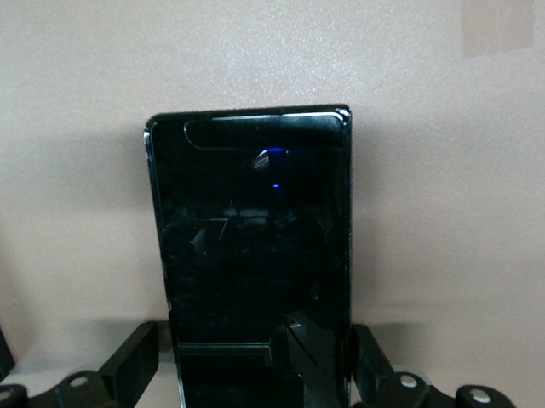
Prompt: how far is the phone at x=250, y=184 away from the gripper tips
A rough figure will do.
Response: My estimate: 9 cm.

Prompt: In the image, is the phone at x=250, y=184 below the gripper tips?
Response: No.

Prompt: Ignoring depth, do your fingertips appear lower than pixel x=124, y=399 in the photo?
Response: No.

